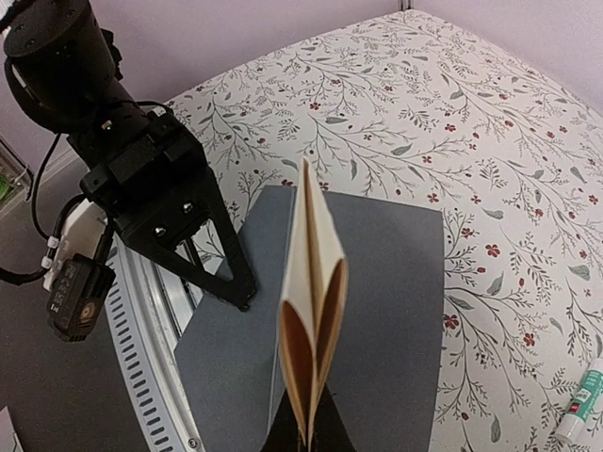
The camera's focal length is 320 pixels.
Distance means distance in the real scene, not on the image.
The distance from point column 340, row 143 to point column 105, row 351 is 39.8 cm.
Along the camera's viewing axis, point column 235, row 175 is 42.1 cm out.
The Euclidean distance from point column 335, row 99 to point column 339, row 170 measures 15.5 cm.
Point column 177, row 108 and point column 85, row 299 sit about 47.8 cm from each other.
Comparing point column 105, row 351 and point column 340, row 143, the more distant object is point column 340, row 143.
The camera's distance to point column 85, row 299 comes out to 15.8 cm.
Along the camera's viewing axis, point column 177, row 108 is 54.5 cm out.
